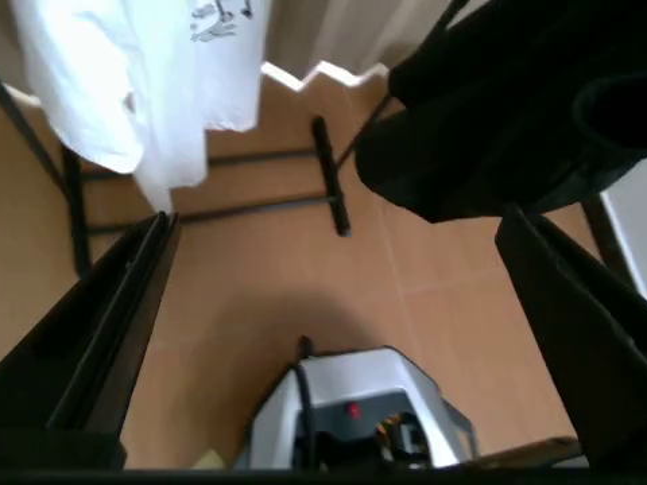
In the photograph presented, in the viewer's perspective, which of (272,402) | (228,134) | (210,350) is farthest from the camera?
(228,134)

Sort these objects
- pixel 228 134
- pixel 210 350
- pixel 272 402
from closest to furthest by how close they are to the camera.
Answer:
pixel 272 402 → pixel 210 350 → pixel 228 134

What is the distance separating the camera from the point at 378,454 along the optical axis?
980 millimetres

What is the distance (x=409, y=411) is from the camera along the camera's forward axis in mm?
1011

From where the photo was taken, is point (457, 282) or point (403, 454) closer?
point (403, 454)

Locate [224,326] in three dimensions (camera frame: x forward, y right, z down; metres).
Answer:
(1.194, -0.272, 0.228)

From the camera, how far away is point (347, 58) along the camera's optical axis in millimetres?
1435

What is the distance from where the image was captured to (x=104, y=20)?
14.75 inches

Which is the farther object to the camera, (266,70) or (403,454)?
(266,70)

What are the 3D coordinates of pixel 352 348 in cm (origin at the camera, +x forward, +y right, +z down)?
(127.6, 8.0, 30.3)

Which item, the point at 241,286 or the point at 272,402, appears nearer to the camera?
the point at 272,402

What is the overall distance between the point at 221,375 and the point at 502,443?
2.753 feet

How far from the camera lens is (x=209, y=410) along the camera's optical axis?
1.11 metres

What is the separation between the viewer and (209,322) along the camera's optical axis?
3.887 ft

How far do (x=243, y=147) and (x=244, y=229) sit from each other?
26.9 centimetres

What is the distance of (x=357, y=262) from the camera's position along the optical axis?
1361 millimetres

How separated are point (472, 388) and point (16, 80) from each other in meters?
1.54

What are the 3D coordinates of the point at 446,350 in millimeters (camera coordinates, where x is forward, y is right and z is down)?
(1351, 368, 326)

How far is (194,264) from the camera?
122.4 centimetres

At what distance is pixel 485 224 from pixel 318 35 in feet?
2.69

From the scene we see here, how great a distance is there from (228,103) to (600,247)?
145.1 centimetres

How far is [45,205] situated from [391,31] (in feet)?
3.61

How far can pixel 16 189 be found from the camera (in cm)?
116.2
